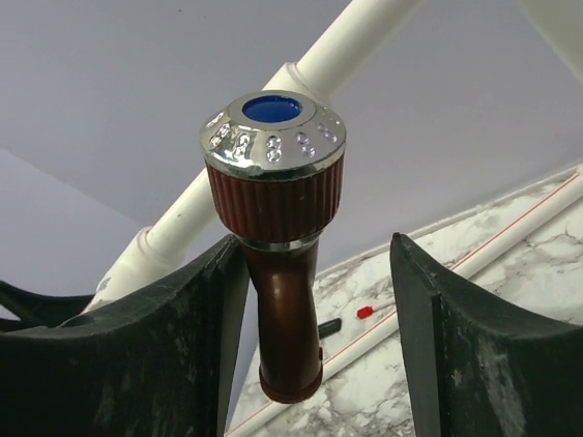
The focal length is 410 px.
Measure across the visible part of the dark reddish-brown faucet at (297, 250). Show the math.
Physical span ≈ 8.6 cm
Endpoints: (263, 91), (321, 362)
Span in the image = √((321 − 263)² + (362 − 91)²) = 277 px
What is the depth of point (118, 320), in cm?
7.3
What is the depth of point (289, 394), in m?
0.121
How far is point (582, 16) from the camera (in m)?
0.190
